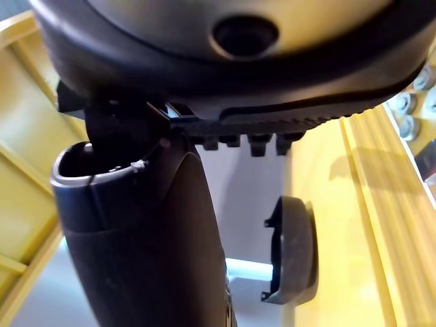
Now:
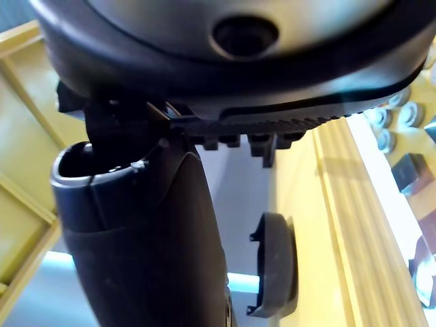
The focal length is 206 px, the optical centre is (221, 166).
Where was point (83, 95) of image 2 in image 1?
on the gripper
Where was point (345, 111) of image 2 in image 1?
on the gripper
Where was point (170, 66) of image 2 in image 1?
on the gripper
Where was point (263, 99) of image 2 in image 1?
on the gripper
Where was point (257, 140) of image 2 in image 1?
on the gripper
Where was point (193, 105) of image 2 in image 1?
on the gripper
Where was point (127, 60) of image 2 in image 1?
on the gripper
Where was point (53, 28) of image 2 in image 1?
on the gripper
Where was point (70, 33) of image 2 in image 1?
on the gripper
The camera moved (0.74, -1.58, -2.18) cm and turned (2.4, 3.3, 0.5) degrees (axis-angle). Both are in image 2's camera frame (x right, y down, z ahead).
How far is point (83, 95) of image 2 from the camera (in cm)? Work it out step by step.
Same point in image 1: it moves with the camera, so can't triangulate
Depth by eye ≈ 6.6 cm
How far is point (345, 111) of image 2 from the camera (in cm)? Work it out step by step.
Same point in image 1: it moves with the camera, so can't triangulate
Depth by eye ≈ 6.6 cm
